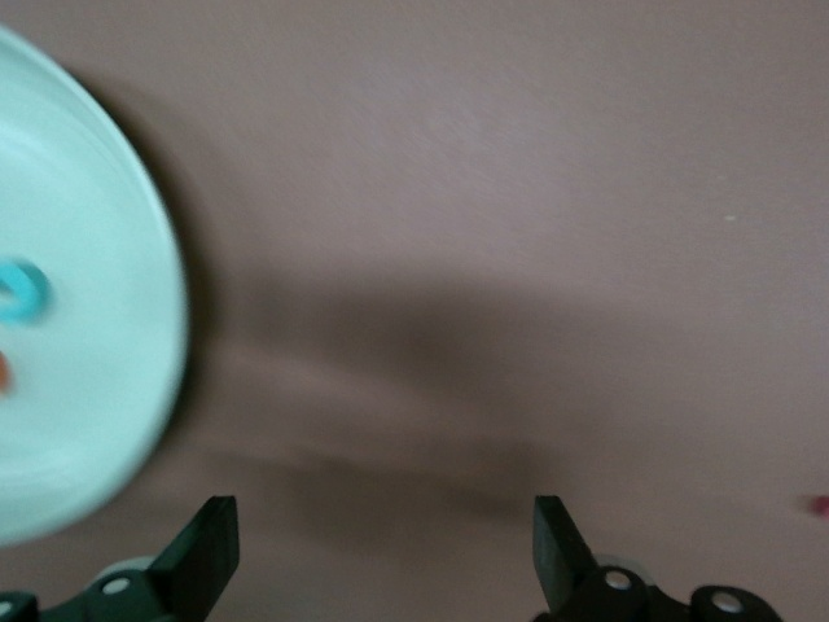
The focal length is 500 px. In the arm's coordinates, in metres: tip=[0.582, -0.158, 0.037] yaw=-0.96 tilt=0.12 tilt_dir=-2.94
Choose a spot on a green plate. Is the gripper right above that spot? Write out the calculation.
Green plate: at (91, 195)
Going straight down, the gripper lands at: (398, 444)
Error right in the picture: about -0.114 m
Error up in the picture: about 0.103 m
Picture right, in the arm's axes = (cos(yaw), sin(yaw)) = (cos(-0.96), sin(-0.96)) = (0.574, -0.819)
Picture up, in the arm's axes = (-sin(yaw), cos(yaw)) = (0.819, 0.574)
Move = error right * picture right + error up * picture up = -0.114 * (0.574, -0.819) + 0.103 * (0.819, 0.574) = (0.019, 0.152) m
Goal = tip + move = (0.582, -0.158) + (0.019, 0.152) = (0.601, -0.006) m
Length of the move = sqrt(0.019^2 + 0.152^2) = 0.153 m
Lined up (within 0.02 m)? 0.153 >= 0.02, so no
